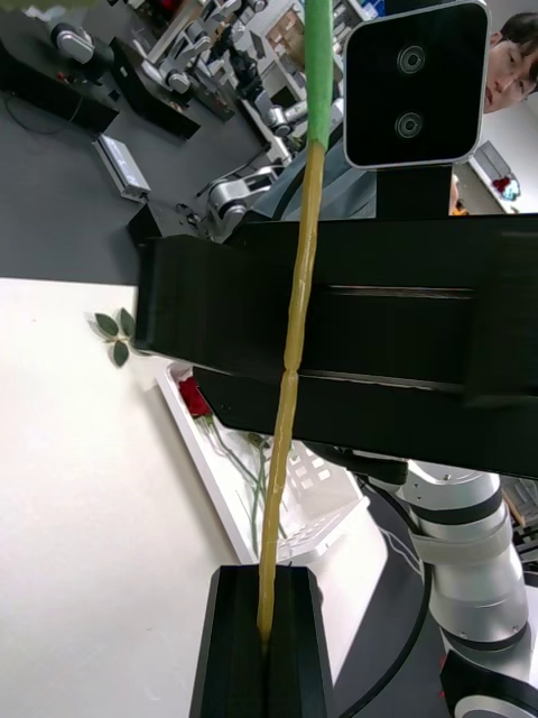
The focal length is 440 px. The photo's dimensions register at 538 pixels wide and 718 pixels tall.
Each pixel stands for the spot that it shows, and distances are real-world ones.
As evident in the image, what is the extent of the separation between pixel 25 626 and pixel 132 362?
383 millimetres

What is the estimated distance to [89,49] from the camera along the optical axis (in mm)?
2313

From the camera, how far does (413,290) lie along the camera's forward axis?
0.112 m

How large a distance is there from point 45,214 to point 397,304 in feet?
7.014

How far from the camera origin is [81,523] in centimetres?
49.1

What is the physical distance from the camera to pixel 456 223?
4.46 inches

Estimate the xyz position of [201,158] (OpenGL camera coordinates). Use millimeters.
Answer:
(-563, 1730, -3774)

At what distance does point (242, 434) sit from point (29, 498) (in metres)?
0.392

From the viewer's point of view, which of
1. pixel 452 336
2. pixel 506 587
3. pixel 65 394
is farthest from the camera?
pixel 65 394

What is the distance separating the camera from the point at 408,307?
0.364 feet

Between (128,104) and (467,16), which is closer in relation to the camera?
(467,16)

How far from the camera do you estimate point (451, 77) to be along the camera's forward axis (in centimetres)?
13.1

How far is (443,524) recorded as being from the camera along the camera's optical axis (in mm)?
298

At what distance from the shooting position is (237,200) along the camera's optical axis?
2055 mm

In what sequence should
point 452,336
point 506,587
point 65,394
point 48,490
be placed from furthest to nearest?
point 65,394 > point 48,490 > point 506,587 > point 452,336

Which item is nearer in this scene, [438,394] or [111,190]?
[438,394]

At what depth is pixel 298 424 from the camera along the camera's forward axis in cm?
13.0

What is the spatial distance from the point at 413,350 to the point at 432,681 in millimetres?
2872

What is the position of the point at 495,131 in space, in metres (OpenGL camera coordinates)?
(2.068, 2.052, -3.921)

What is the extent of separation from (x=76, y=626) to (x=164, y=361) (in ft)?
1.373

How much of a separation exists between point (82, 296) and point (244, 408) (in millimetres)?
633

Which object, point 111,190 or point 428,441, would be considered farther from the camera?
point 111,190

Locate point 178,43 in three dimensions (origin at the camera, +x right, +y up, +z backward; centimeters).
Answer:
(-67.7, 244.2, -335.5)
